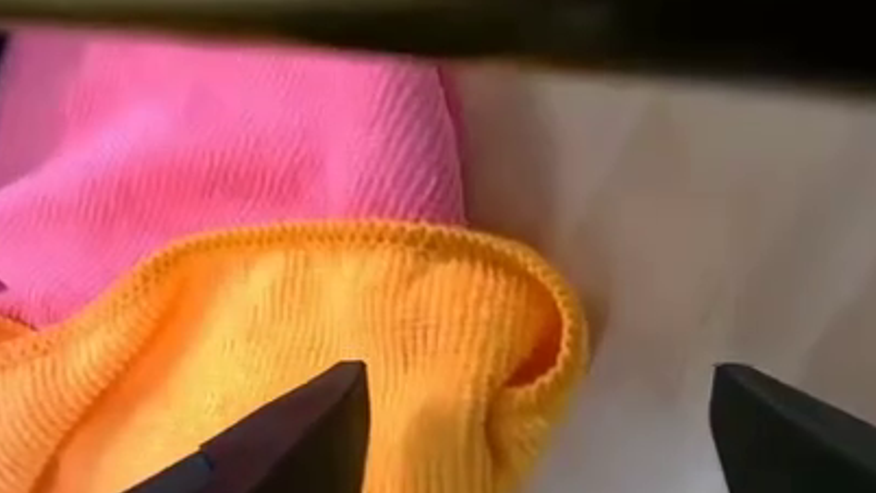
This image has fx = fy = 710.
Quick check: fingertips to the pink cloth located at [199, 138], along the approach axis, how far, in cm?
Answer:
Roughly 4.9 centimetres ahead of the tips.
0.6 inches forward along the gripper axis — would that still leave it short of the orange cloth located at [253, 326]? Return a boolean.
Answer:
true
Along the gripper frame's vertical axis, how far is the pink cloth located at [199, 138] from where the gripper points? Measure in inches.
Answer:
You'd move 1.3 inches up.
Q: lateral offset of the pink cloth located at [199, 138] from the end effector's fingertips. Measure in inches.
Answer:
From here, 2.7 inches left.
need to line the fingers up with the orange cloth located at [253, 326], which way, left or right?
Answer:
Left.
